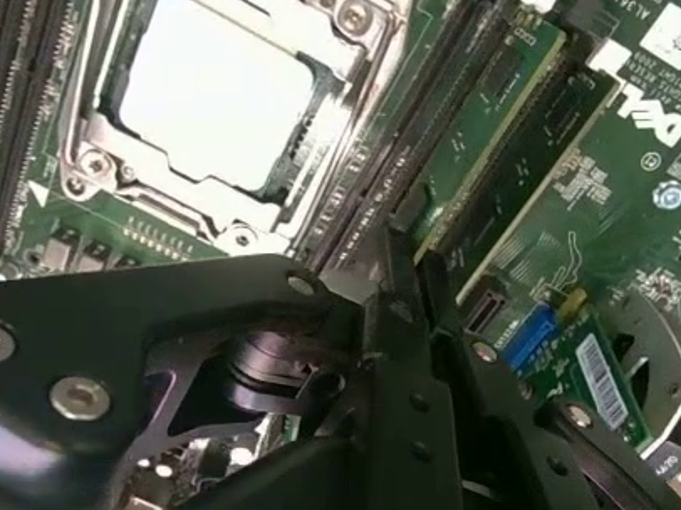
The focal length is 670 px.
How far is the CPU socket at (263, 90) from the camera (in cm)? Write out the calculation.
Physical size ≈ 7.7 cm
Endpoints: (81, 41), (366, 118)
Apparent size = √((366 − 81)² + (118 − 41)²) = 295 px
Distance from the camera = focal length × physical size ÷ apparent size = 670 × 7.7 ÷ 295 = 17.5 cm
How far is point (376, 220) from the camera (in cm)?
19.3
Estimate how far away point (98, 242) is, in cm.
20.5
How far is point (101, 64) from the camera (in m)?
0.174
